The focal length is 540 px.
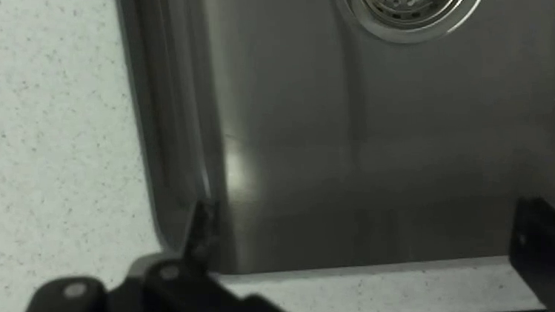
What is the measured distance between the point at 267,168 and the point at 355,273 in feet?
0.504

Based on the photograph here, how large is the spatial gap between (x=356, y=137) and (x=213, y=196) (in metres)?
0.131

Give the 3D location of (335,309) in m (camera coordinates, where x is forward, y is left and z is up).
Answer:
(0.341, -0.036, -0.095)

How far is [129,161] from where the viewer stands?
0.299 metres

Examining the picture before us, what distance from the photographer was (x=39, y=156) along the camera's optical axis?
296 mm

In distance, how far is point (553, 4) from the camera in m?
0.430

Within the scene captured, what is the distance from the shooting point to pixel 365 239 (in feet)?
1.514

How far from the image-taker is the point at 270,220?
46.6 centimetres

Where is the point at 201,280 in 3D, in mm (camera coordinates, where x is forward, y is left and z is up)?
(113, 16, -26)

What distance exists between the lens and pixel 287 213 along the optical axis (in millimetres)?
470

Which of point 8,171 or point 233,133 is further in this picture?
point 233,133

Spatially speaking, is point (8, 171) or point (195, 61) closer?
point (8, 171)

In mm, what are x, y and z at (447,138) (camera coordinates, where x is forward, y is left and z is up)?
(467, -144, 15)

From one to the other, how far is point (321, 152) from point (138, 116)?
0.683ft

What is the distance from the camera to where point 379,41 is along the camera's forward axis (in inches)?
17.35

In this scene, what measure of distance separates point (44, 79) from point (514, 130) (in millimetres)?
370

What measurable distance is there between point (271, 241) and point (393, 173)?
0.396ft

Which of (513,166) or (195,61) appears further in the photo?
(513,166)

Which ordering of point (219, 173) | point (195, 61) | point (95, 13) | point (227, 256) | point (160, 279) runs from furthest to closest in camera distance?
point (219, 173) → point (195, 61) → point (227, 256) → point (95, 13) → point (160, 279)

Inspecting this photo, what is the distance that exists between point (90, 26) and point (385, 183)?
0.952ft

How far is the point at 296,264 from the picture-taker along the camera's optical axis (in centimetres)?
35.9

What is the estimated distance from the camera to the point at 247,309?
0.097 meters

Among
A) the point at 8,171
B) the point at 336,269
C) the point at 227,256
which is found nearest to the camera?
the point at 8,171
